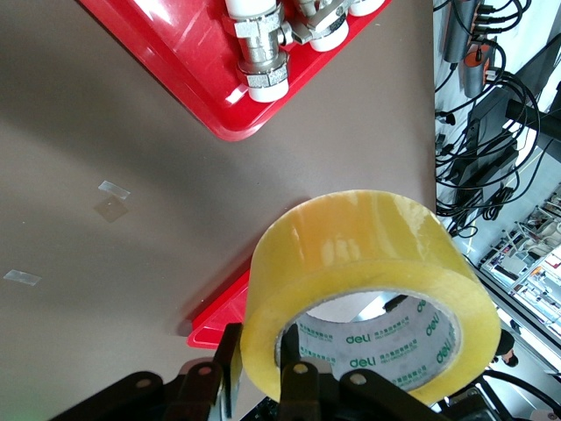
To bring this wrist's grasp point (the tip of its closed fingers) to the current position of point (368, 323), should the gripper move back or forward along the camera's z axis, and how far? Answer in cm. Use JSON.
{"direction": "forward", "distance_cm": 3.0}

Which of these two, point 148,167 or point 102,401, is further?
point 148,167

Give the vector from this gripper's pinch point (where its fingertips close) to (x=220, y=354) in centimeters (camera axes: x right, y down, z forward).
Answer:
(-1.4, -0.8, -3.3)

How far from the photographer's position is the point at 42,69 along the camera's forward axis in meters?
0.243

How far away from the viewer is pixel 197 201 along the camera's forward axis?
16.33 inches

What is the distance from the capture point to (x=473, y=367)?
0.145m

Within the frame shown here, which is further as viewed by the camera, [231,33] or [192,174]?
[192,174]

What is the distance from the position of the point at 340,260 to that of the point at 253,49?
0.236m

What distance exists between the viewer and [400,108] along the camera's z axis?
537mm

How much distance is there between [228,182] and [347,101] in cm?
19.3

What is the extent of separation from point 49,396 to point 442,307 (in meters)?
0.594

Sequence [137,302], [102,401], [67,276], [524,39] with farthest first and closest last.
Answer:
[524,39] > [137,302] > [67,276] > [102,401]

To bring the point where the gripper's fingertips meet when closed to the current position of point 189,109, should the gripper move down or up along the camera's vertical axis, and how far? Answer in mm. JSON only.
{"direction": "up", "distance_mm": 154}

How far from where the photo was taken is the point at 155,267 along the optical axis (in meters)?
0.447

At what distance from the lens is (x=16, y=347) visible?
15.64 inches

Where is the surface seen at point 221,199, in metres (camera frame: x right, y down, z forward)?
(-0.080, -0.019, 0.437)

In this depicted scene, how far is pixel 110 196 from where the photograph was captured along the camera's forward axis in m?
0.340

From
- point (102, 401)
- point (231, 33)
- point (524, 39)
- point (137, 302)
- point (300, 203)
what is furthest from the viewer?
point (524, 39)

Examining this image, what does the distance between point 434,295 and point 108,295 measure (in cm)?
42.2

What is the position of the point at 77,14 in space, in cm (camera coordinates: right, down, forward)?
(-14.3, -13.9, 23.4)

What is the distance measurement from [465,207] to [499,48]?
1.668ft

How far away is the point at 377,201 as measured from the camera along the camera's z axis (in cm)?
13.8

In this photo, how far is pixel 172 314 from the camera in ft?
1.775

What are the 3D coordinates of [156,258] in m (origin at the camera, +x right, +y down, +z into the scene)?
(-0.164, 0.057, 0.438)

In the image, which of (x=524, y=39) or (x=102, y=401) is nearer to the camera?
(x=102, y=401)

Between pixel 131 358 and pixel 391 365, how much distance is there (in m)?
0.516

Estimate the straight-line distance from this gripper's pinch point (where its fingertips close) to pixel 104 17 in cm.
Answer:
22.8
